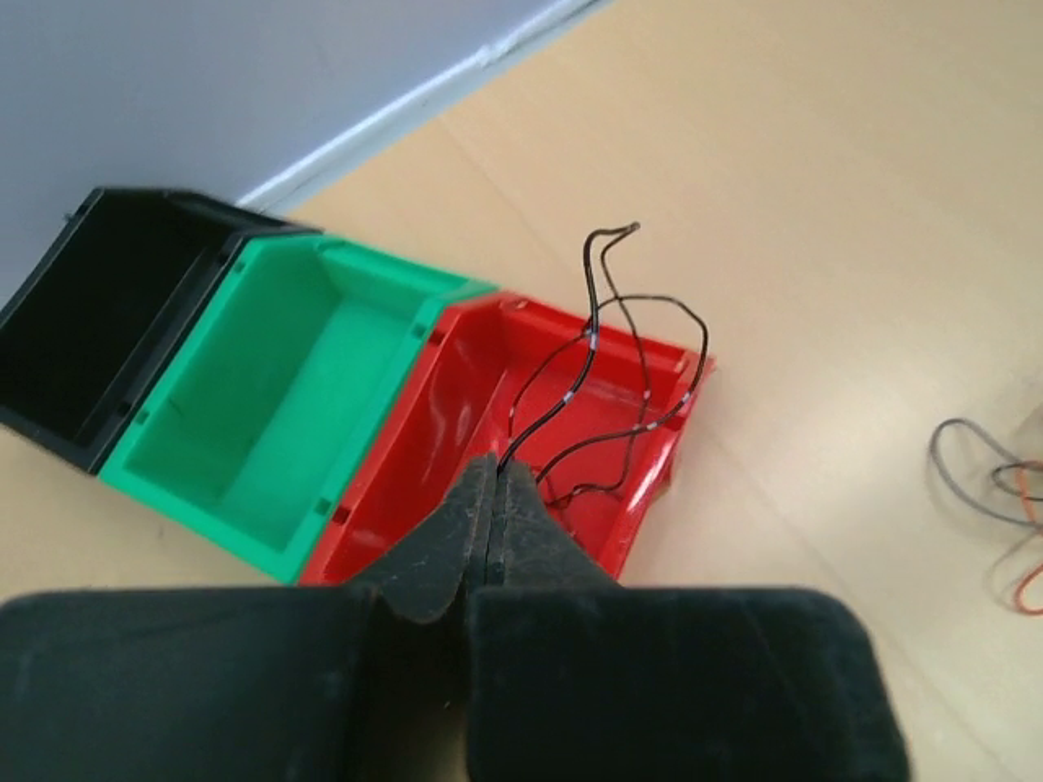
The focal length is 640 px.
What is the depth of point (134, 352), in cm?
41.5
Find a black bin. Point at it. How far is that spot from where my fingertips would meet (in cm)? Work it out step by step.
Where the fingertips would meet: pixel (501, 469), depth ≈ 14.9 cm
Black bin: pixel (124, 281), depth ≈ 39.4 cm
Forward = object depth - fingertip depth = 39.4 - 14.9 = 24.5 cm
Right of the fingertips ≈ -24.5 cm
Down from the fingertips ≈ -9.1 cm
Distance = √(forward² + right² + down²) = √(24.5² + (-24.5)² + (-9.1)²) = 35.8 cm
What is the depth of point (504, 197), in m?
0.415
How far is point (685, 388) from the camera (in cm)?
26.5
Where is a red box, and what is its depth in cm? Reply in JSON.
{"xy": [447, 419], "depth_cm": 31.7}
